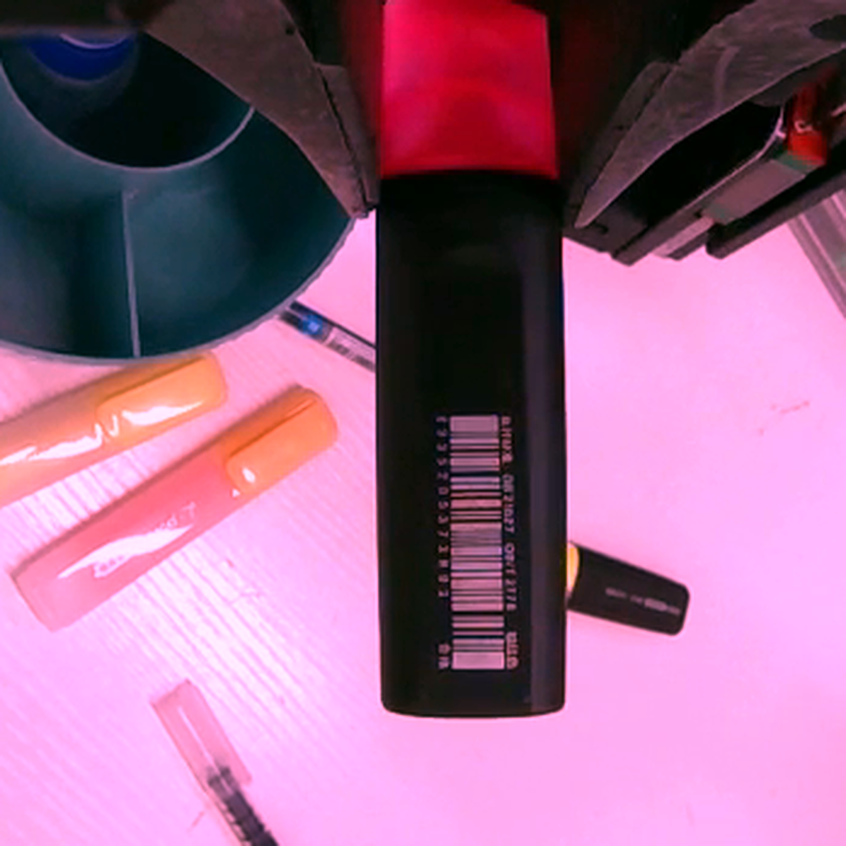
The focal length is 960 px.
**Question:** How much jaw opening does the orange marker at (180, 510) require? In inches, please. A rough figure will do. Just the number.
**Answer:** 1

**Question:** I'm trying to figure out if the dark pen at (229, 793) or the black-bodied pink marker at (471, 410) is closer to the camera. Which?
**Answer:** black-bodied pink marker

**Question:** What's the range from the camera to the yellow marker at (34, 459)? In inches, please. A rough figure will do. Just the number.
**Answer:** 12

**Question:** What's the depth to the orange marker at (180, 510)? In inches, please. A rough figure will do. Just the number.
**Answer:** 13

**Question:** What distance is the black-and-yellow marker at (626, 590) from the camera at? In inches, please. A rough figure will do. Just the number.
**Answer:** 16

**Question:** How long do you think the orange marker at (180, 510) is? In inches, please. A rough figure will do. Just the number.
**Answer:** 5

